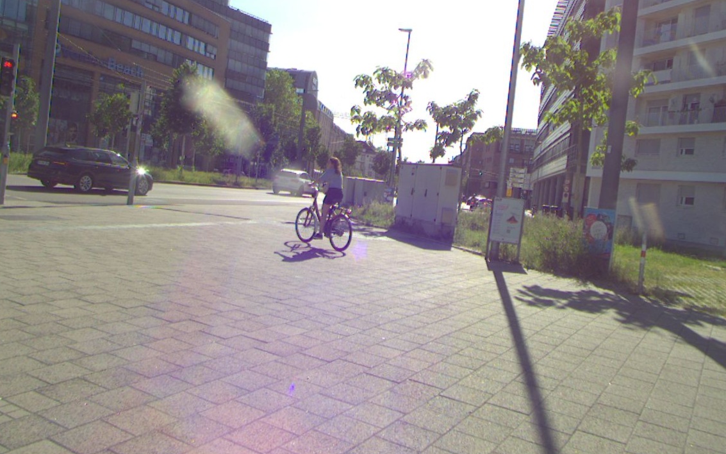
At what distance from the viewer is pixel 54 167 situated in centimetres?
1976

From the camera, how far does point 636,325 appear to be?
24.7 ft

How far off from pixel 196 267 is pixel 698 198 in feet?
131

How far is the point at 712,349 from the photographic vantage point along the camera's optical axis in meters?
6.65

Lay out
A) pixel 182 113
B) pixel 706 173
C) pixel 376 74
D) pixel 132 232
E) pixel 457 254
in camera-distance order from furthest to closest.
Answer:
pixel 706 173 > pixel 182 113 > pixel 376 74 > pixel 457 254 > pixel 132 232

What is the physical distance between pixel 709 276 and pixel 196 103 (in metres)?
27.7

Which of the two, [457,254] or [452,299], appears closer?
[452,299]

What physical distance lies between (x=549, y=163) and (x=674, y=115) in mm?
26954

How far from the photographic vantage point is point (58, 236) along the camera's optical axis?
32.5 feet

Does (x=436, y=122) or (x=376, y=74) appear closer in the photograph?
(x=376, y=74)

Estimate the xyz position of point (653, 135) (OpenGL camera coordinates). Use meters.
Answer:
(20.12, 6.10, -43.53)

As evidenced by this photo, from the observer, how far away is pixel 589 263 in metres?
11.7

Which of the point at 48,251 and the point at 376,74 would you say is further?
the point at 376,74

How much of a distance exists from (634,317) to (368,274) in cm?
358

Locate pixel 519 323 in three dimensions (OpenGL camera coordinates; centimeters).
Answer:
(169, -99, -687)

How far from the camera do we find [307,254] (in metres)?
10.8

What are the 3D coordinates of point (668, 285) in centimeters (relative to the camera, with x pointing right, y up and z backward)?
(579, -105, -1206)

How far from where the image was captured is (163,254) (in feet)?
30.2

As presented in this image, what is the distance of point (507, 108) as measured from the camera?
41.8 feet

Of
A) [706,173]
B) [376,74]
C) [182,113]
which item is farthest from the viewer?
[706,173]

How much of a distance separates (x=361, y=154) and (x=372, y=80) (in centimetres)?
4554

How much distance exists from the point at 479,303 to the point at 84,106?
7725 cm

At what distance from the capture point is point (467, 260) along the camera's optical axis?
1250 cm
